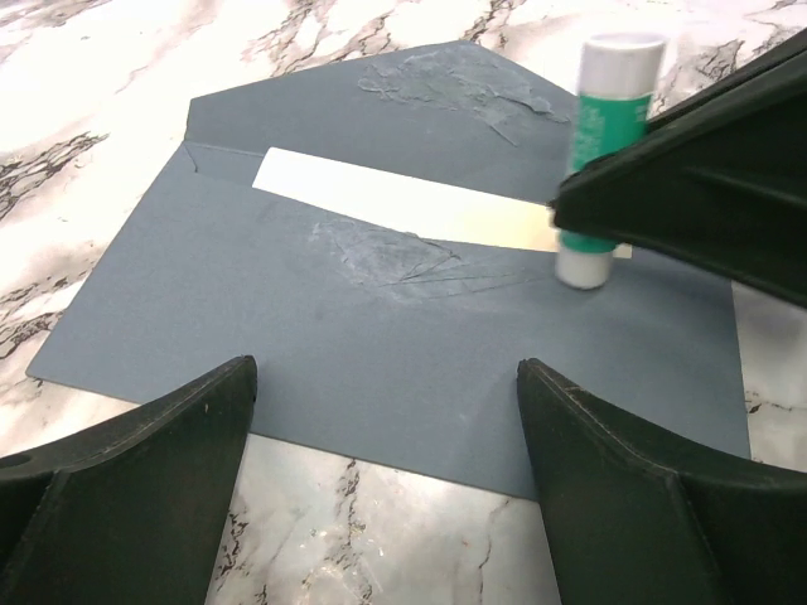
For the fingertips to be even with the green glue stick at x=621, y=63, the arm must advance 3.9 centimetres.
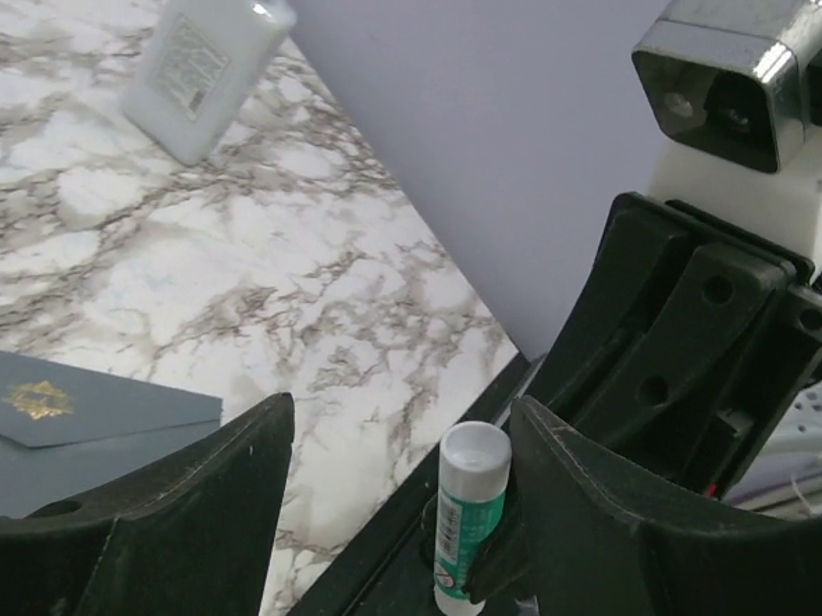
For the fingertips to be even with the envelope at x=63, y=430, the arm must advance 8.3 centimetres.
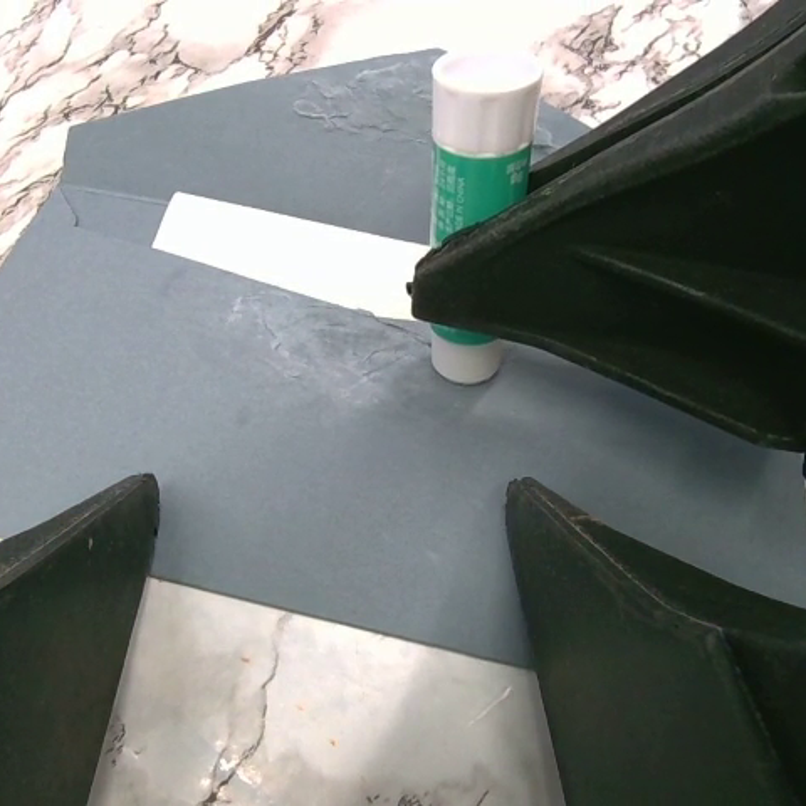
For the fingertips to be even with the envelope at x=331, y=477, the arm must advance 0.7 centimetres.
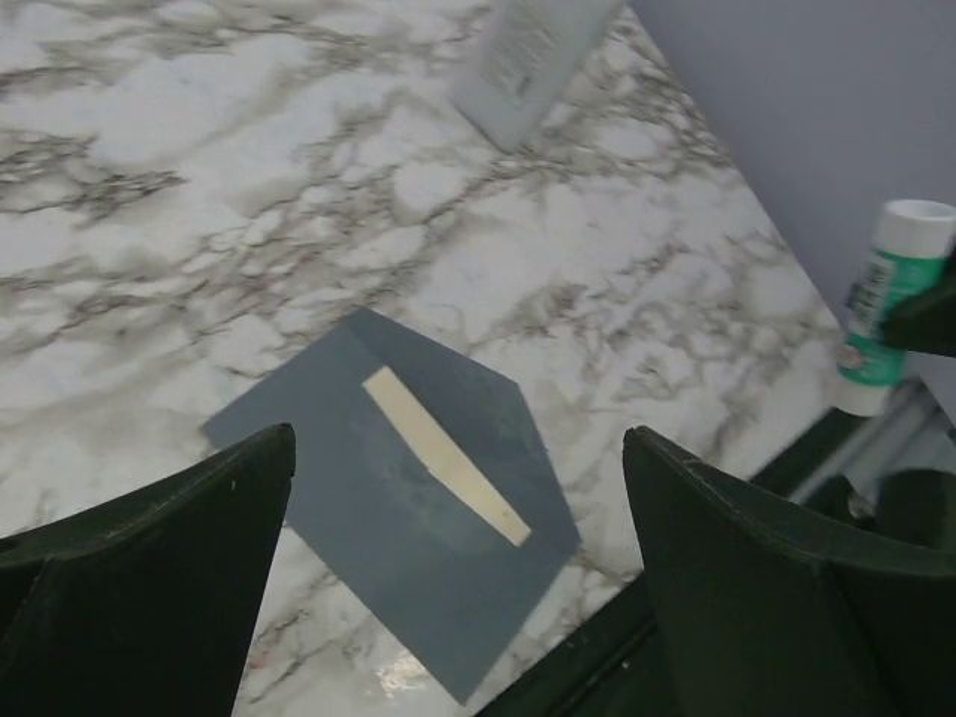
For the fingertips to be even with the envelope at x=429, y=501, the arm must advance 8.9 centimetres.
